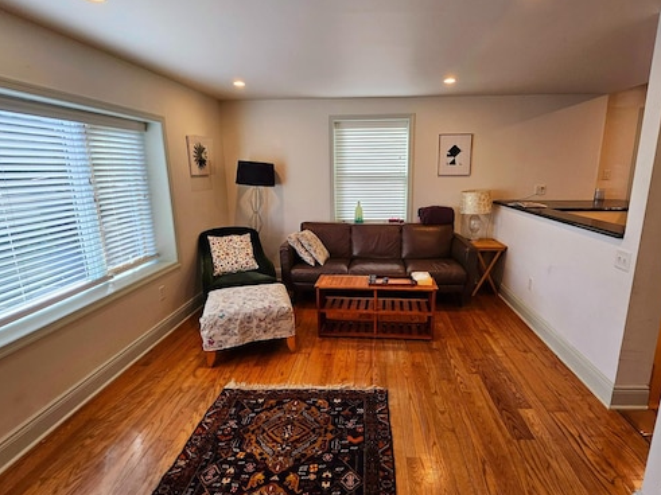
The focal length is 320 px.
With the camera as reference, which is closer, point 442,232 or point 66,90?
point 66,90

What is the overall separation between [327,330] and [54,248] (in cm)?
208

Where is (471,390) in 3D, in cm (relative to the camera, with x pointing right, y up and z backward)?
(96, -96, -213)

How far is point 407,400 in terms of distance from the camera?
6.81 ft

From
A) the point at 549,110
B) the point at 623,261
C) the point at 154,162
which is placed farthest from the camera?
the point at 549,110

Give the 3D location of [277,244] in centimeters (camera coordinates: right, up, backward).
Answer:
(-69, 5, -449)

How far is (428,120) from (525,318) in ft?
8.22

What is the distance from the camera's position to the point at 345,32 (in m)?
1.98

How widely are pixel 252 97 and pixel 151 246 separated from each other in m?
2.09

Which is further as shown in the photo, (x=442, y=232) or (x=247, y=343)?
(x=442, y=232)

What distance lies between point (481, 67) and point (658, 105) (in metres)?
1.37

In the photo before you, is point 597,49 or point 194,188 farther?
point 194,188

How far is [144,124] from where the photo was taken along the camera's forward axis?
9.83 ft

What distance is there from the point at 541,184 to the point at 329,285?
119 inches

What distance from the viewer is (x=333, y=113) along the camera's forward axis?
402 cm

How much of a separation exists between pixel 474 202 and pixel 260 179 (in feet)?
8.21

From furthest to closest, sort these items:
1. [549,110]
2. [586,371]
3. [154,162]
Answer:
[549,110]
[154,162]
[586,371]

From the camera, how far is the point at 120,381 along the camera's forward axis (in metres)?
2.42

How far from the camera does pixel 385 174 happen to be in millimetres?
4152

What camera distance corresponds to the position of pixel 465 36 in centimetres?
199

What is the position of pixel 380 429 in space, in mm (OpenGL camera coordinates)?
(295, -1041, -1848)

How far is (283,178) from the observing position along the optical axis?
14.0 feet

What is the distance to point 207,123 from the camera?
3836 mm
